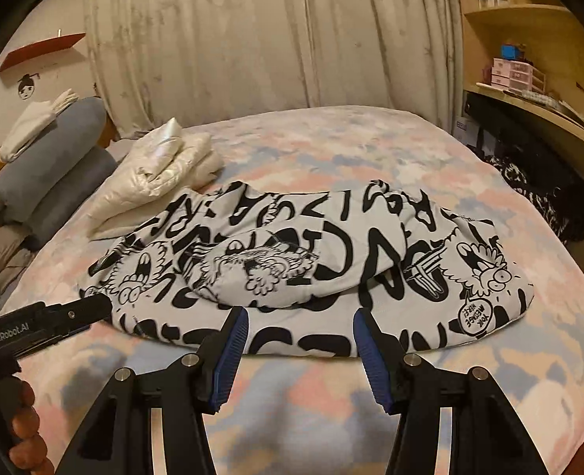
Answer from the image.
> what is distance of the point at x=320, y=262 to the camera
About 0.326 metres.
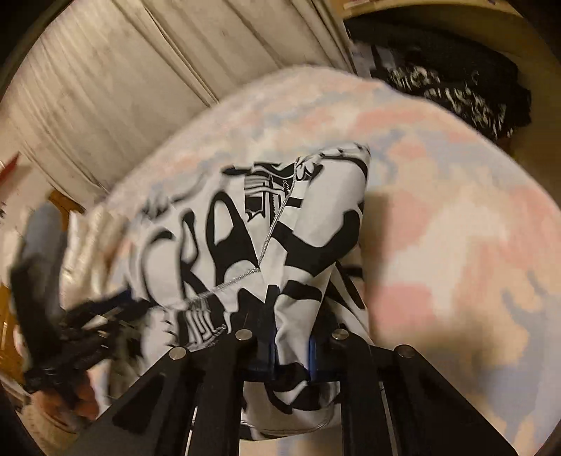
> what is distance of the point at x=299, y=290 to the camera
About 0.099 metres.
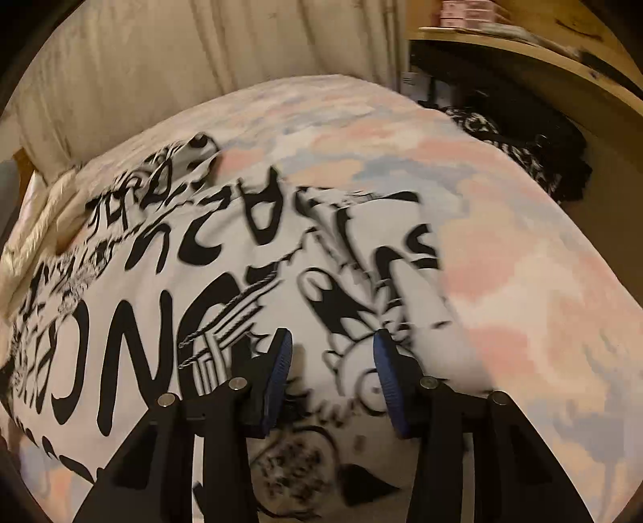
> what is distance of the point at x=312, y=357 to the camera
About 0.136 metres.
